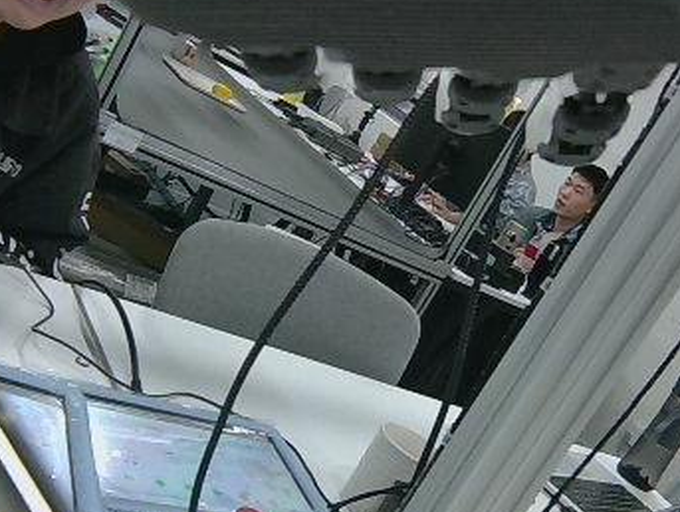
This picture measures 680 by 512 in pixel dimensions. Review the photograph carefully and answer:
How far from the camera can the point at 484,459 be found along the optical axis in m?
0.506

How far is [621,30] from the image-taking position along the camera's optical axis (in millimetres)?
94

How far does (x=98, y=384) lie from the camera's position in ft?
3.150

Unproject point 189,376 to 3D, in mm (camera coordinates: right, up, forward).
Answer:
(-178, -143, 1094)

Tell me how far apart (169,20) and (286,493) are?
2.704ft

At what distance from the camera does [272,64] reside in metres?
0.145

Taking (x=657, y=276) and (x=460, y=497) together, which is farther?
(x=460, y=497)

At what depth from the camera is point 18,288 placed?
3.475ft

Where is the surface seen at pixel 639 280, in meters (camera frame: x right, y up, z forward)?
(0.159, -0.013, 0.479)

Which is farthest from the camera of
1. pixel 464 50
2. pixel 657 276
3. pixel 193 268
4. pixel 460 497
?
pixel 193 268

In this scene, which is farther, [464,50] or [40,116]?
[40,116]

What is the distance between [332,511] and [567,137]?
0.765 m

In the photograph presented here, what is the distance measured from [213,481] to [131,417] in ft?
0.326

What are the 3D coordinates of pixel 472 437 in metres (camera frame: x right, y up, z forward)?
(0.075, -0.103, 0.514)

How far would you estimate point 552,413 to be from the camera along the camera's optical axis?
0.501 m

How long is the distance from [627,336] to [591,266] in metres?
0.043

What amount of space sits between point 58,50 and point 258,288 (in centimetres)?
45.3

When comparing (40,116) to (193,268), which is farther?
(193,268)

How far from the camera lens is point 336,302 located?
143.5cm

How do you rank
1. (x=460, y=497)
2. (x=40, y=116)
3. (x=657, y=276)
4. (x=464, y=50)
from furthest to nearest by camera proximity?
(x=40, y=116) > (x=460, y=497) > (x=657, y=276) > (x=464, y=50)

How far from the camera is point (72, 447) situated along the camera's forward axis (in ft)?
2.099

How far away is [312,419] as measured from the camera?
3.837 feet

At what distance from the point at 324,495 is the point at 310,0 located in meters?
0.933
